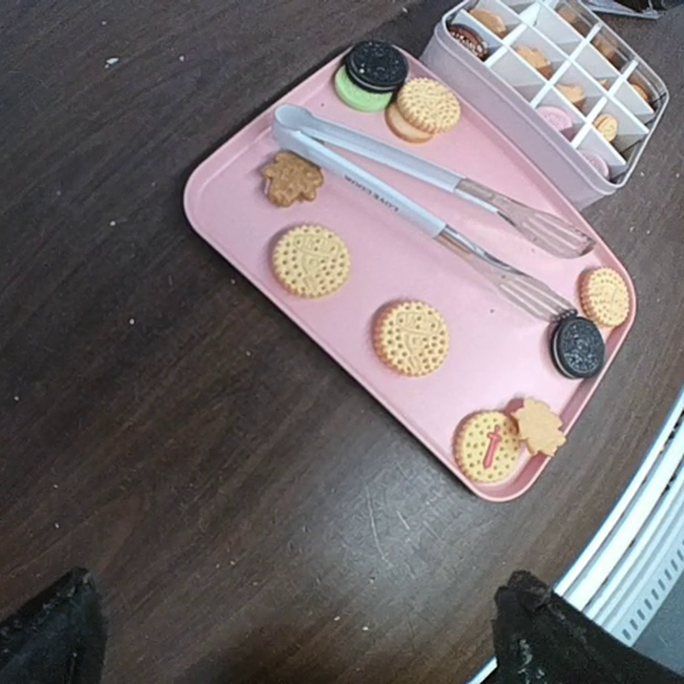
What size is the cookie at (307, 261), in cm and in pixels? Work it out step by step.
True span: about 4.9 cm
Edge pixels: (271, 261), (349, 261)
Apparent span = 349 - 271 = 78 px
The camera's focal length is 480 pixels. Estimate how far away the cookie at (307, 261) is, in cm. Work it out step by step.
Depth = focal length * true span / apparent span = 480 * 4.9 / 78 = 30.2 cm
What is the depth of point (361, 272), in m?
0.304
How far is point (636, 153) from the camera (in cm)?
29.4
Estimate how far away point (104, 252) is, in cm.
29.1
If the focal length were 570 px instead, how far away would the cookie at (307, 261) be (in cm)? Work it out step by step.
Depth = focal length * true span / apparent span = 570 * 4.9 / 78 = 35.8 cm
